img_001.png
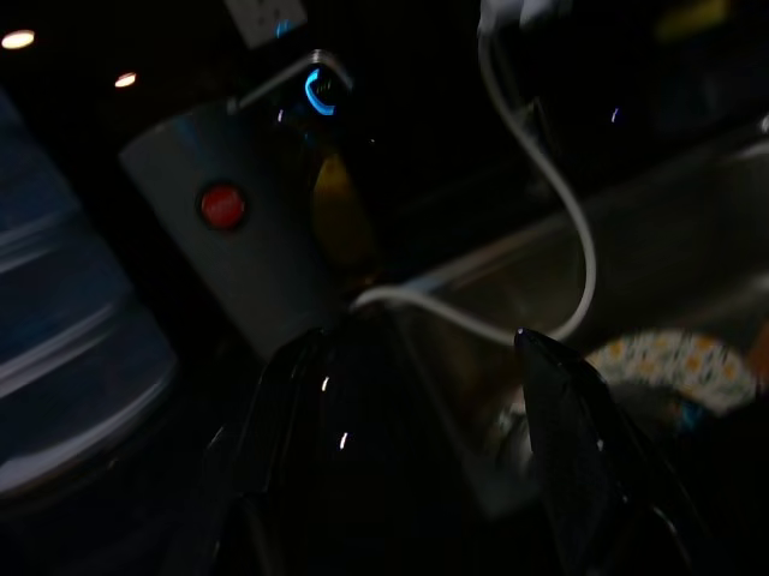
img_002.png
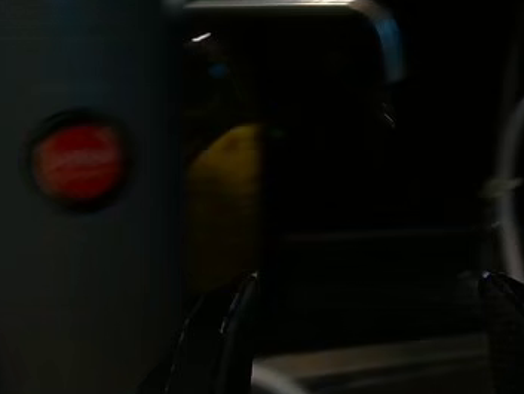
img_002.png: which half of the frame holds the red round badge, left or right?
Left.
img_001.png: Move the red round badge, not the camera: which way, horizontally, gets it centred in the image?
Right.
